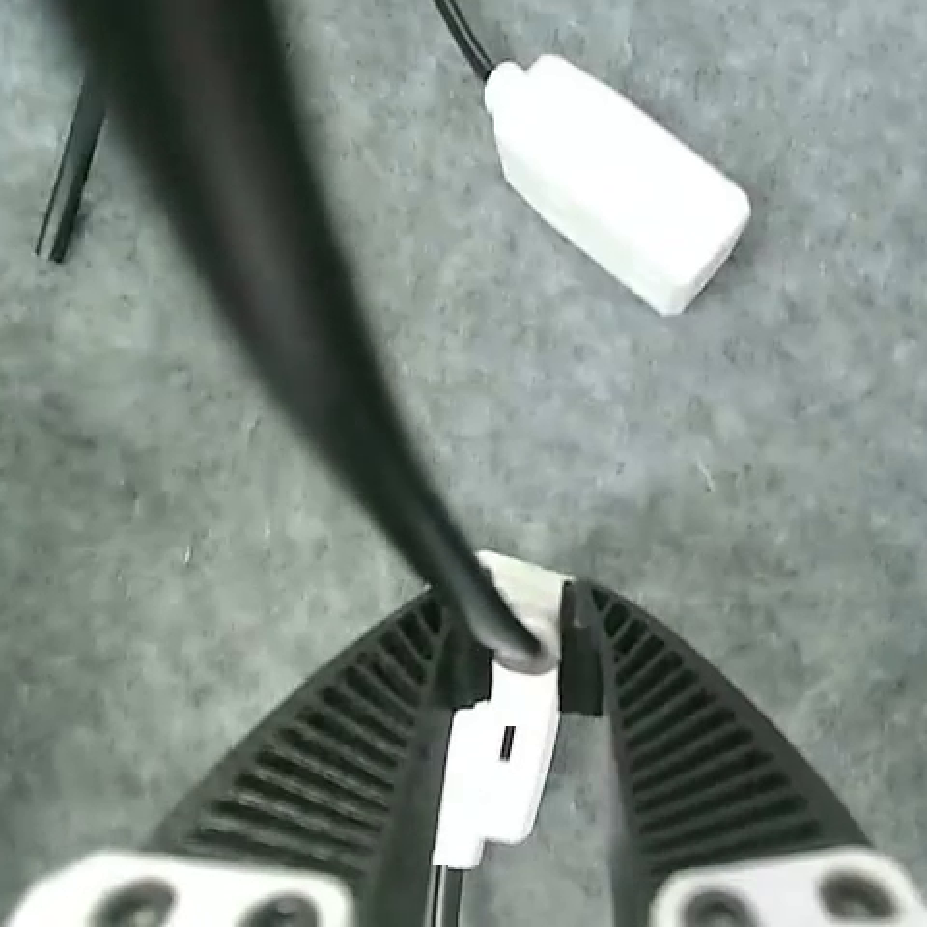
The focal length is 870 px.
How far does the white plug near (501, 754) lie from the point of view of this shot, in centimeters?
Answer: approx. 16 centimeters
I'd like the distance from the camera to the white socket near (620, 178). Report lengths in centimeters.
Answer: approx. 16 centimeters
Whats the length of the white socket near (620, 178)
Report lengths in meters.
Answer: approx. 0.06 meters
